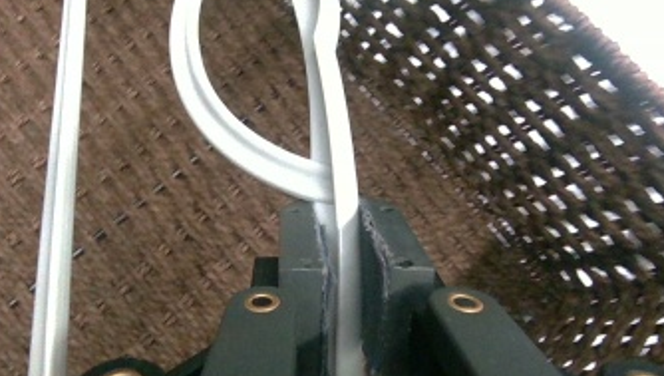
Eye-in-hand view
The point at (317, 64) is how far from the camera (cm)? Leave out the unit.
11.4
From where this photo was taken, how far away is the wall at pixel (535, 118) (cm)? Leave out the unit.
17.7
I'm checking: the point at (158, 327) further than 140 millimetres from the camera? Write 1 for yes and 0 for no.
1
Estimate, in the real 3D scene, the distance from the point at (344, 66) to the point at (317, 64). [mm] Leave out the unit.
144
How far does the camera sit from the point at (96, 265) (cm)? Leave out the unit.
19.7
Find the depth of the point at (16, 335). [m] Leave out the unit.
0.183
